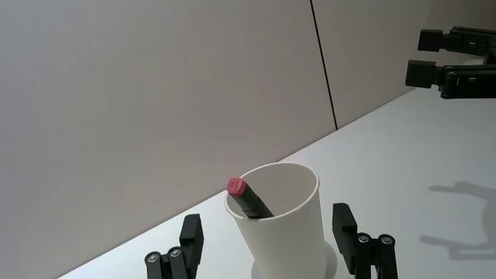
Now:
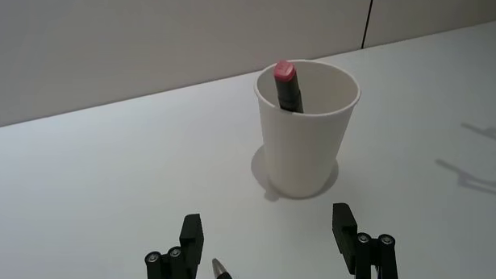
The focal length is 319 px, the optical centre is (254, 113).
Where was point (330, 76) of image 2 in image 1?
[293, 172]
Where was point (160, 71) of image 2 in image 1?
[155, 207]
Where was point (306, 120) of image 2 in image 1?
[275, 222]
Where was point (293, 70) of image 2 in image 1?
[243, 183]
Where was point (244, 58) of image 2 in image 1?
[230, 172]
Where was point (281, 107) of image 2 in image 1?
[249, 217]
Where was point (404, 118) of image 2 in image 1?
[390, 184]
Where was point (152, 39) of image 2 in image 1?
[140, 181]
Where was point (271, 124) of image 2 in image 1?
[248, 235]
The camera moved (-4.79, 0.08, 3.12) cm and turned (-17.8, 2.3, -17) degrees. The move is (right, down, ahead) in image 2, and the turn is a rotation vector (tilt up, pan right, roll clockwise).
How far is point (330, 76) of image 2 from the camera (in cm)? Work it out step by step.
Match in image 1: (293, 172)
Lens distortion: small
Corrected for the turn = (293, 172) rotated by (17.8, -2.3, 17) degrees = (276, 80)
Shift in x = 276 - 330 = -54 px
Pixels from centre = 276 - 254 = 22 px
Depth = (focal length * move right - pixels from centre * move ahead) / shift = (319 * (-4.79) - 22 * 3.12) / (-54) = (-1528.01 - 68.64) / (-54) = -1596.65 / (-54) = 29.6 cm
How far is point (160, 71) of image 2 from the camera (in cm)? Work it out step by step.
Match in image 1: (155, 207)
Lens distortion: small
Corrected for the turn = (155, 207) rotated by (17.8, -2.3, 17) degrees = (135, 73)
Shift in x = 135 - 160 = -25 px
Pixels from centre = 135 - 254 = -119 px
Depth = (focal length * move right - pixels from centre * move ahead) / shift = (319 * (-4.79) - (-119) * 3.12) / (-25) = (-1528.01 - (-371.28)) / (-25) = -1156.73 / (-25) = 46.3 cm
